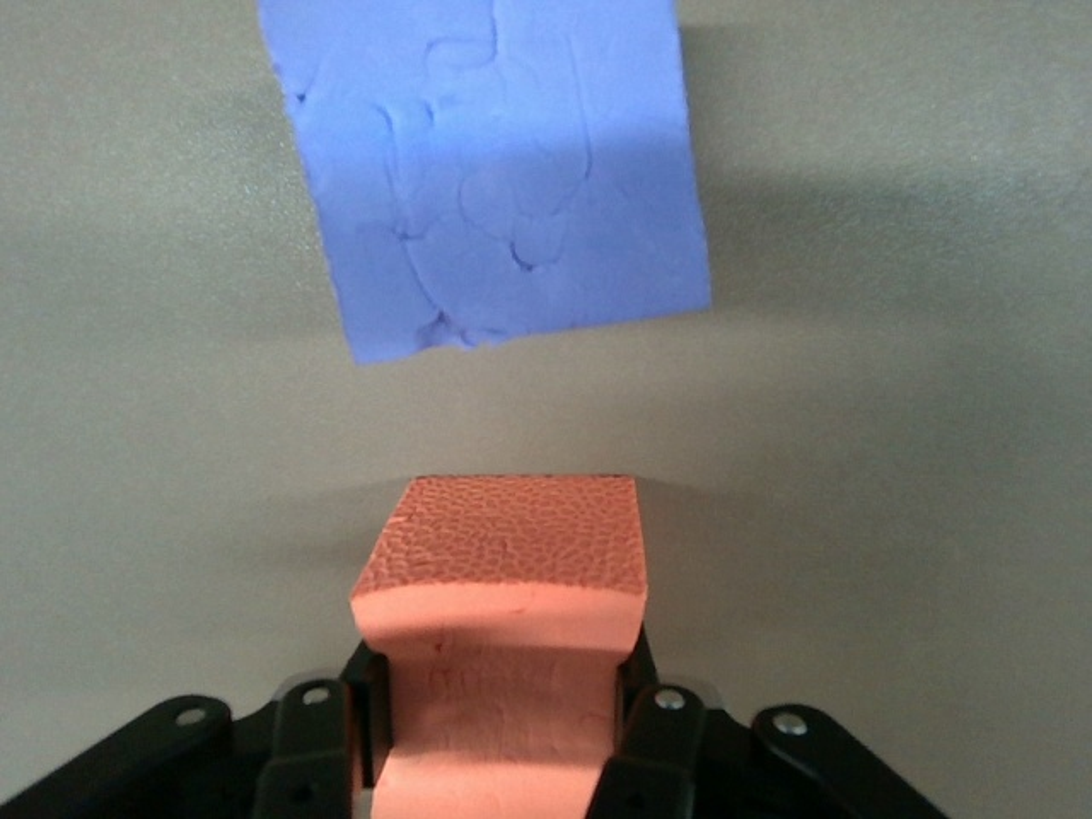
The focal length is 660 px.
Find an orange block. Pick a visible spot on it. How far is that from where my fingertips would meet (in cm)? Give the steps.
Where the fingertips would meet: pixel (509, 666), depth ~ 16.4 cm
Orange block: pixel (502, 589), depth ~ 13.0 cm
Forward = object depth - fingertip depth = 13.0 - 16.4 = -3.4 cm
Right of the fingertips ~ 0.1 cm
Down from the fingertips ~ -2.8 cm
Straight-line distance = sqrt(forward**2 + right**2 + down**2) = sqrt((-3.4)**2 + 0.1**2 + (-2.8)**2) = 4.4 cm
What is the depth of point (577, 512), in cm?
15.9
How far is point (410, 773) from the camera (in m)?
0.14
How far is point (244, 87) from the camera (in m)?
0.15
